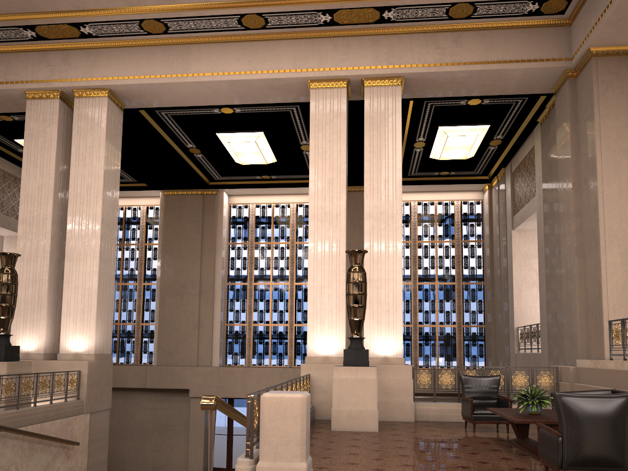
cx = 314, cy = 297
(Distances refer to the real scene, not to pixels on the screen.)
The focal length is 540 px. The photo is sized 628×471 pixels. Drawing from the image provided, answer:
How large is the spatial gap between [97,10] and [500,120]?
8677 millimetres

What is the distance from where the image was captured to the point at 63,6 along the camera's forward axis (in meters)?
9.73

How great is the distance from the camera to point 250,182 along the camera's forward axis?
1703 centimetres

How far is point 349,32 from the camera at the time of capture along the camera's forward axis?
1019cm

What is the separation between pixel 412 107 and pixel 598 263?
524 centimetres

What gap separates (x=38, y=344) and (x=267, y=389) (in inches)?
271

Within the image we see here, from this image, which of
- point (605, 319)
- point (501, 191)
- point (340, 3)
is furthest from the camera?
point (501, 191)

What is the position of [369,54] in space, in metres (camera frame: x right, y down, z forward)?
(1.04, -4.55, 10.13)

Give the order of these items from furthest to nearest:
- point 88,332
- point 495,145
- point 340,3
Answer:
point 495,145 > point 88,332 > point 340,3

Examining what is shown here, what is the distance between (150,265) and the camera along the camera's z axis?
710 inches

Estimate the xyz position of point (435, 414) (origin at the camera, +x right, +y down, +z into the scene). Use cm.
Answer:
(211, 204, 937)

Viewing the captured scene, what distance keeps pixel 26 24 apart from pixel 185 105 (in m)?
3.16

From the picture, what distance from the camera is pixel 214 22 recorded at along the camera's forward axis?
10.0m

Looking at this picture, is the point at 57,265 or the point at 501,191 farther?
the point at 501,191

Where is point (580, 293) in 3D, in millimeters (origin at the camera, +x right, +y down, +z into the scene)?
(4668, -71, 9466)

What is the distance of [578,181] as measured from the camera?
31.7 feet

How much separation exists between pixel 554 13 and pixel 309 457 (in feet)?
30.2

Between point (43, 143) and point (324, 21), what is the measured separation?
6.01m

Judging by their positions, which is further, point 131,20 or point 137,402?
point 137,402

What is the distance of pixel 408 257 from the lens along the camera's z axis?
56.5ft

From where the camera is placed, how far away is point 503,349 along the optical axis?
15.2 m

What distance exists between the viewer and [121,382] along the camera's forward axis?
1679 cm

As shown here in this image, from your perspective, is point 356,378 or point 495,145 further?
point 495,145
